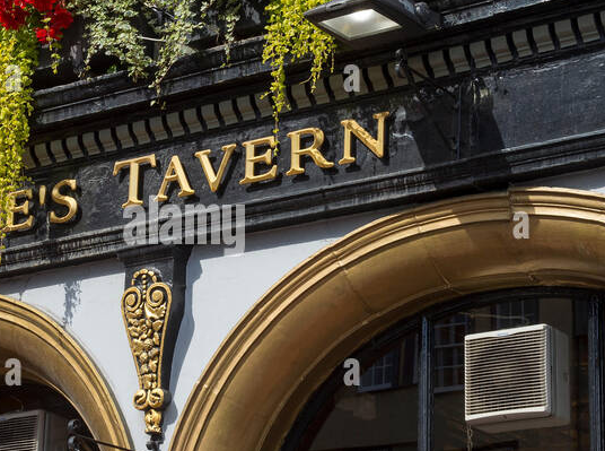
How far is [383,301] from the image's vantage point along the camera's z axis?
919 cm

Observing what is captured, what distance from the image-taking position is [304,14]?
356 inches

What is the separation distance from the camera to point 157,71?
9.80 meters

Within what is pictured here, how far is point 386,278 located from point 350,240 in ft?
0.93

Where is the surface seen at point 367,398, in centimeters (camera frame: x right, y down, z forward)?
(35, 94, 935)

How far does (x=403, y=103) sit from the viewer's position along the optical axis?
9194 mm

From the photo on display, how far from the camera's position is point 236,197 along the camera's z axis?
377 inches

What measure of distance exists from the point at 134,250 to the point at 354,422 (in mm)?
1617

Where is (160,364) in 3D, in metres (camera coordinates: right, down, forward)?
(-0.79, 0.77, 9.49)

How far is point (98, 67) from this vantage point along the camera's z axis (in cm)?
1027

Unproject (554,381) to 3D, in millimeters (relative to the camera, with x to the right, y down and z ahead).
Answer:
(1258, 780, 8627)

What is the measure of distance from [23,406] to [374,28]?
3520 millimetres

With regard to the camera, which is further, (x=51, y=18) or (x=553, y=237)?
(x=51, y=18)

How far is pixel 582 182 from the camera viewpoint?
28.1 ft

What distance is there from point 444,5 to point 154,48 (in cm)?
190

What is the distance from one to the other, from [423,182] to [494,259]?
0.54m

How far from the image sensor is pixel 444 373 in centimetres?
908

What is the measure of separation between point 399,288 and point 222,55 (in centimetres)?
169

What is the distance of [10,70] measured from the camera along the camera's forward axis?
10.2 meters
